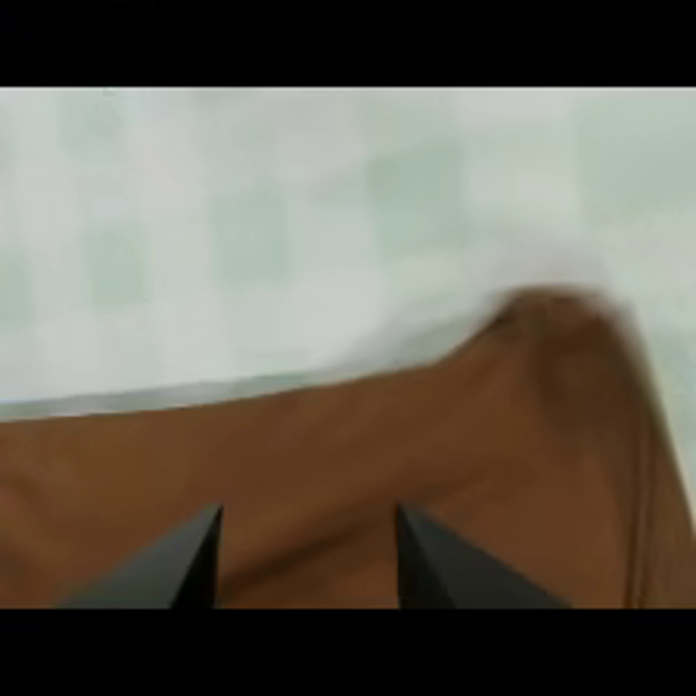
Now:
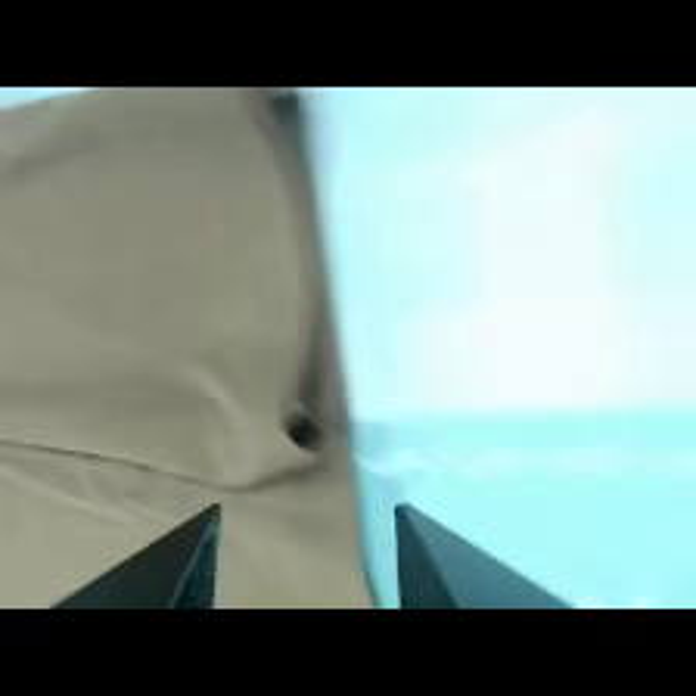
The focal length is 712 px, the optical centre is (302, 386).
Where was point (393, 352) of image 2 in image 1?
out of view
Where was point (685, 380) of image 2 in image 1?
out of view
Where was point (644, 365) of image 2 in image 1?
out of view
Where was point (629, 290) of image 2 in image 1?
out of view
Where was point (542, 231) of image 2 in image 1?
out of view
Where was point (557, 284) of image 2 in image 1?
out of view
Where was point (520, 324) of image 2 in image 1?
out of view
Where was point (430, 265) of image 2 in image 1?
out of view
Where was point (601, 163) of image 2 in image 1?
out of view
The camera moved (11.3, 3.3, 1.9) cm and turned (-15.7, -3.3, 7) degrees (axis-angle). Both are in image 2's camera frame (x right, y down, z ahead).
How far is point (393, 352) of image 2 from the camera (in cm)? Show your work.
In image 1: out of view, so can't triangulate
Depth by eye ≈ 26.4 cm
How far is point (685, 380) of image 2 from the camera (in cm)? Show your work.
In image 1: out of view, so can't triangulate
Depth by eye ≈ 21.9 cm
